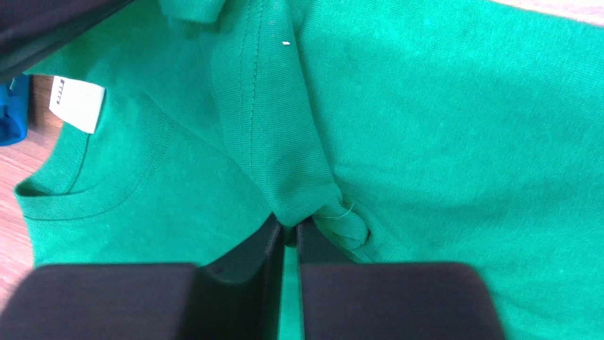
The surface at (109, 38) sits 15.0 cm from the camera.
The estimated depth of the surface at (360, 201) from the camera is 14.4 cm.
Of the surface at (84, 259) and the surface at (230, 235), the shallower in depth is the surface at (230, 235).
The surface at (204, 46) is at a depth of 14.6 cm.
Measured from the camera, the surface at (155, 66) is 16.0 cm away.
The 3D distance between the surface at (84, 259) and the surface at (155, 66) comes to 14.8 cm.
